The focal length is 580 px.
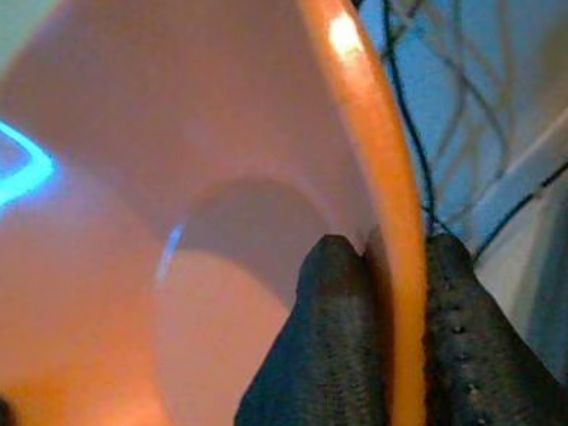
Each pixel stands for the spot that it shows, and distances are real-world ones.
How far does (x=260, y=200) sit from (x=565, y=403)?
0.110 meters

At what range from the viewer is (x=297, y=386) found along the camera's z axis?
6.2 cm

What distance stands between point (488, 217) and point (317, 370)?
21.66 inches

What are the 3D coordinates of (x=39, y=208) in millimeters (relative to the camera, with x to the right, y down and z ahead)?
(-90, -1, 223)

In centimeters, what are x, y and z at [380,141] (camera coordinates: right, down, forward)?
(1.3, -1.0, 7.7)

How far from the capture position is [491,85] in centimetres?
50.6

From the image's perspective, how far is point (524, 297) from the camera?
385 mm

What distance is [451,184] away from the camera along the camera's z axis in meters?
0.585

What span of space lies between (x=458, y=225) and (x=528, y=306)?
0.238m

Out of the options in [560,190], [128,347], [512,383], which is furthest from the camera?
[560,190]

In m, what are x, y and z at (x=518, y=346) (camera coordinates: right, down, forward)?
(0.028, 0.016, 0.065)

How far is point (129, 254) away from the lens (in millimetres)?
214

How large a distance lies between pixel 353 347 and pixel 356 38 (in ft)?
0.151

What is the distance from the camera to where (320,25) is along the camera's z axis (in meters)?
0.087

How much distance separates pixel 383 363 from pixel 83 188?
0.171 metres

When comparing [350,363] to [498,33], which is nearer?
[350,363]

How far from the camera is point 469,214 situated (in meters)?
0.588

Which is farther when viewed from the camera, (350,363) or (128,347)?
(128,347)

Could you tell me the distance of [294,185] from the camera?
5.75 inches

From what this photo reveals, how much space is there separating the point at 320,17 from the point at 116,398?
167 millimetres

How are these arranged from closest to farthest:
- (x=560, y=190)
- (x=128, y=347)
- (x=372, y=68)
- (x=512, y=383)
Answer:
1. (x=512, y=383)
2. (x=372, y=68)
3. (x=128, y=347)
4. (x=560, y=190)

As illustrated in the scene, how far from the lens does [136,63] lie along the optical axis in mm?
178

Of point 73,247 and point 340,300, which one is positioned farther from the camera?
point 73,247
